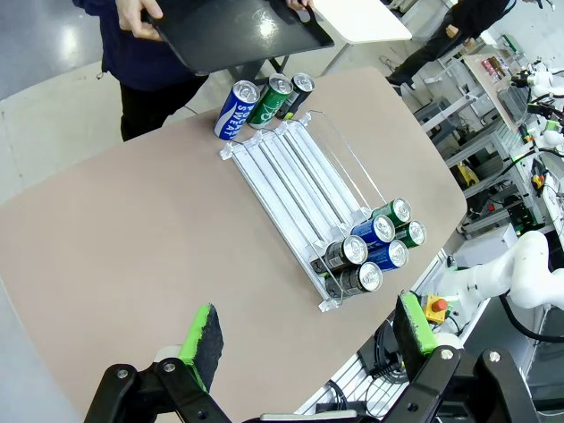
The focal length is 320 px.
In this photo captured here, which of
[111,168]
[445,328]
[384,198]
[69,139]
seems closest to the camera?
[111,168]

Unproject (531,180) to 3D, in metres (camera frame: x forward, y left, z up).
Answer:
(1.852, -1.804, 0.234)

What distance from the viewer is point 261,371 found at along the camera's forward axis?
20.68 inches

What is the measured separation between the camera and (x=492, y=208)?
234.7cm

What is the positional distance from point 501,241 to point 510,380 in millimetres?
2286

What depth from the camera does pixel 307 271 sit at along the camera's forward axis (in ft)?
2.057

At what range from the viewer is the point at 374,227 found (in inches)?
22.07

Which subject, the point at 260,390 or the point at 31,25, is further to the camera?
the point at 31,25

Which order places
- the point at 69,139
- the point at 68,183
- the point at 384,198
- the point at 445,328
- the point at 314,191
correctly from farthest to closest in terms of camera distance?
1. the point at 69,139
2. the point at 445,328
3. the point at 384,198
4. the point at 314,191
5. the point at 68,183

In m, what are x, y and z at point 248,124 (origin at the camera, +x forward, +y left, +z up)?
(0.688, 0.072, 0.189)

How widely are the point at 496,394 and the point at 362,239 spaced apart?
1.601 ft

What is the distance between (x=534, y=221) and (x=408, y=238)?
2.688 m

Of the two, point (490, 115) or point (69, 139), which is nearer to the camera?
point (69, 139)

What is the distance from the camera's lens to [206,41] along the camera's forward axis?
0.510 meters

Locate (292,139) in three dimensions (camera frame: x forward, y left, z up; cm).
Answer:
(72.2, -2.4, 16.2)

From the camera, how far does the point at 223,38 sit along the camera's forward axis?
53.0 cm

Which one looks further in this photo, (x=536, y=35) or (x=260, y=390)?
(x=536, y=35)

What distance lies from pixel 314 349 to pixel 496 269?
23.76 inches

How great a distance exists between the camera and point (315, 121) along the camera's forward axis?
78.3 centimetres

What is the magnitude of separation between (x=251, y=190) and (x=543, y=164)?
8.806ft

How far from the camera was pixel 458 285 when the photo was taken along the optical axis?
896mm

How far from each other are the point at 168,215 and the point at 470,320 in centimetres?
102.4

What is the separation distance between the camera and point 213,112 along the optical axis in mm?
665
